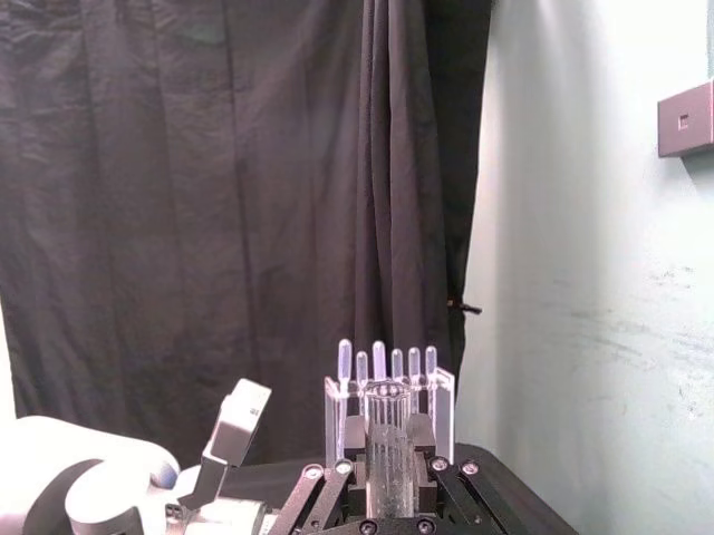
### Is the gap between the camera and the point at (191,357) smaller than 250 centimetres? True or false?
true

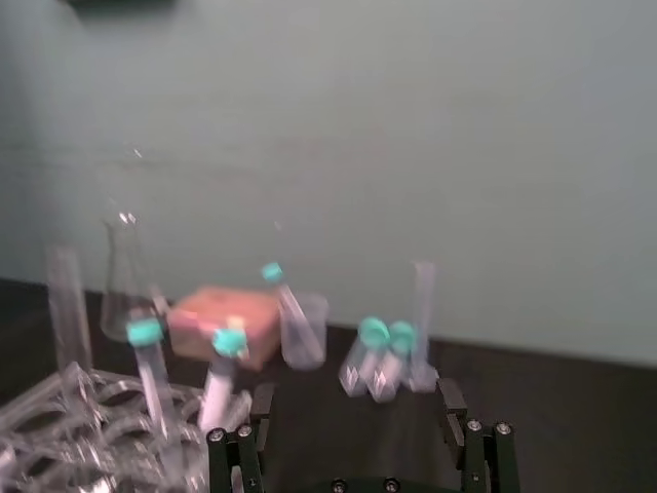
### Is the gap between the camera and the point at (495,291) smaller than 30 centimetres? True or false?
false

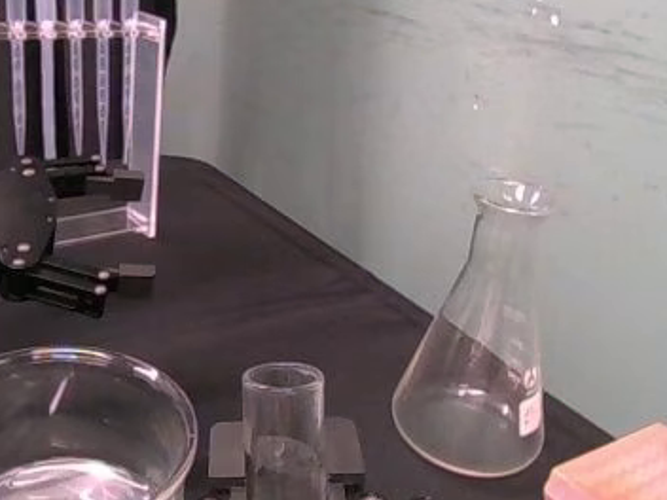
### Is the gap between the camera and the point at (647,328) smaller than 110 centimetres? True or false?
true

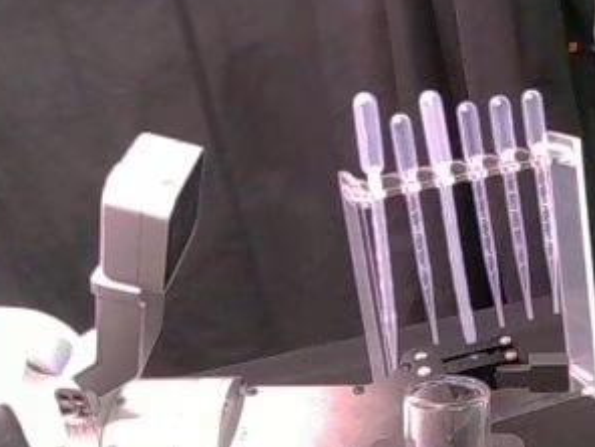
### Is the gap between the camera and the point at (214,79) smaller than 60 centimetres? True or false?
false

